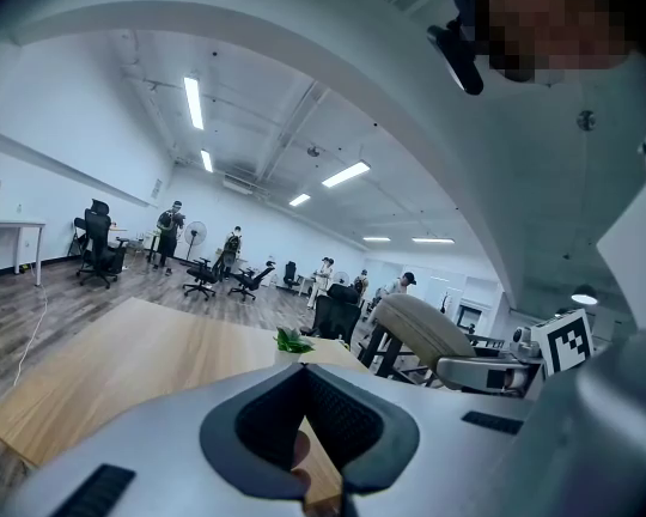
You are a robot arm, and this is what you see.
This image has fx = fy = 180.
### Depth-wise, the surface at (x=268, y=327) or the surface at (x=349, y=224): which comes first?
The surface at (x=268, y=327)

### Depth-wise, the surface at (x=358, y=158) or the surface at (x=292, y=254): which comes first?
The surface at (x=358, y=158)

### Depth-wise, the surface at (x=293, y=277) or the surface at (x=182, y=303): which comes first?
The surface at (x=182, y=303)

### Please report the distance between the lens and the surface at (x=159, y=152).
3.14m

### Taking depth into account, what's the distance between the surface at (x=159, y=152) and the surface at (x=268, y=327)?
4.93m

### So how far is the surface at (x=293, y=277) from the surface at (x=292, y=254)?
0.79m

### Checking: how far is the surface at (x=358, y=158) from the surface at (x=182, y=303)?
4.21m

